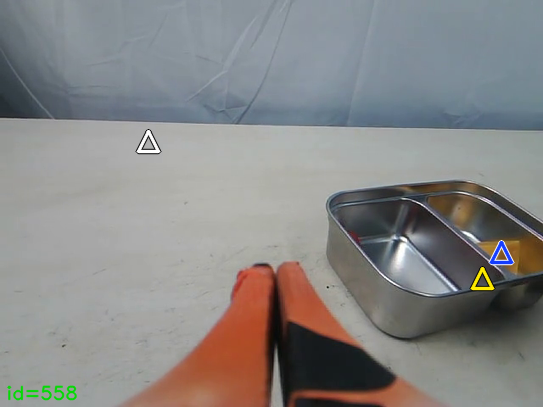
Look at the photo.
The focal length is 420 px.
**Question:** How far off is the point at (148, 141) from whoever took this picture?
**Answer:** Depth: 61.5 centimeters.

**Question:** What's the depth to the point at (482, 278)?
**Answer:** The depth is 38.0 centimeters.

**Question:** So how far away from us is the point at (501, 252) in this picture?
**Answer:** The depth is 41.0 centimeters.

